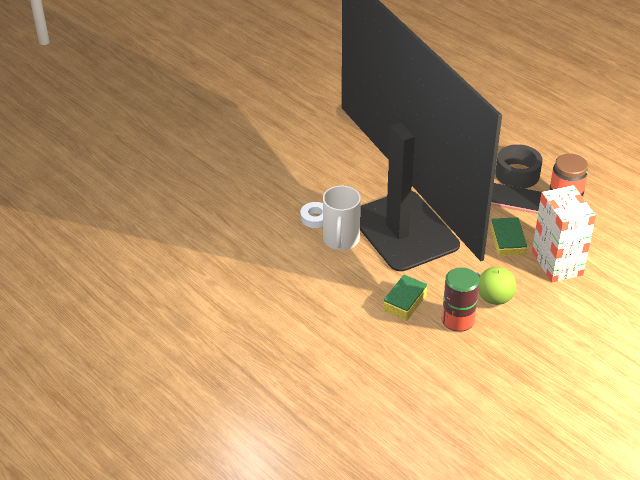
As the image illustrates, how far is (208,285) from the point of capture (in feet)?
7.711

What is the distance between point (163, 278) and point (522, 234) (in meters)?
0.768

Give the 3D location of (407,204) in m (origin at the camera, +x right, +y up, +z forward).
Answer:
(0.184, 0.075, 2.375)

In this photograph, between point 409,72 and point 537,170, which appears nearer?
point 409,72

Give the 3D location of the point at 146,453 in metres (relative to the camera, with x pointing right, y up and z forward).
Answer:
(-0.313, -0.385, 2.039)

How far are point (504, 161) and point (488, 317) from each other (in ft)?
1.471

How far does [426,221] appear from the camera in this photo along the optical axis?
247.5cm

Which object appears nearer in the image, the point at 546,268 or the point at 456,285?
the point at 456,285

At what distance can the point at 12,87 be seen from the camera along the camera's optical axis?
2876 millimetres

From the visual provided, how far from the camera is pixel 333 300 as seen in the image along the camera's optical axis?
2.316 metres

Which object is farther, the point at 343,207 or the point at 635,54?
the point at 635,54

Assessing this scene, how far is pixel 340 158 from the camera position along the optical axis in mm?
2654

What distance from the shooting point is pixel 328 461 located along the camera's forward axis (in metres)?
2.023

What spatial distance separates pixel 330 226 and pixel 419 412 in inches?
18.92

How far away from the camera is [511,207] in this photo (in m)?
2.513

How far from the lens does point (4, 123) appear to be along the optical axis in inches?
108.85

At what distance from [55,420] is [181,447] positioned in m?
0.248

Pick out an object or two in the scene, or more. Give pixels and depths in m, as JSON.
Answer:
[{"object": "monitor", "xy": [418, 139], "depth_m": 2.250}, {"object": "can", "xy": [460, 299], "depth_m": 2.182}]
